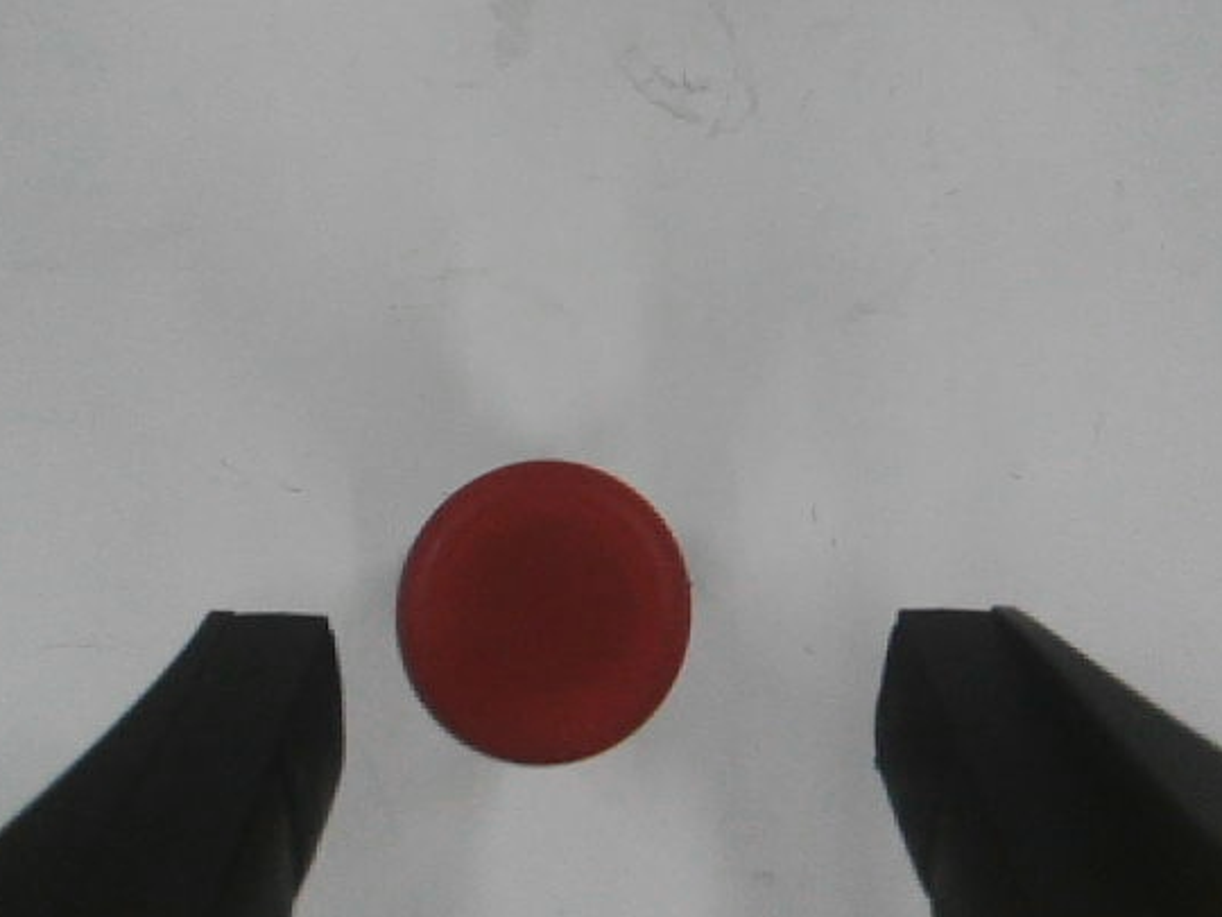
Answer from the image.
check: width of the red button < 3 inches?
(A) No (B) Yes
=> B
